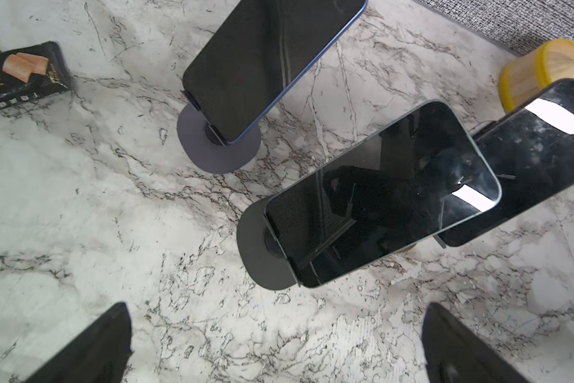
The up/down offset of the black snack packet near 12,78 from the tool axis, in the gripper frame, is 27 mm up.
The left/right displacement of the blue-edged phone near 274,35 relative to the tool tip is 2 mm right.
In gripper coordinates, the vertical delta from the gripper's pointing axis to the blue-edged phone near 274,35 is 60 mm up.
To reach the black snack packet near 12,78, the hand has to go left.
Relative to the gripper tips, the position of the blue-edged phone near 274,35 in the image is higher.
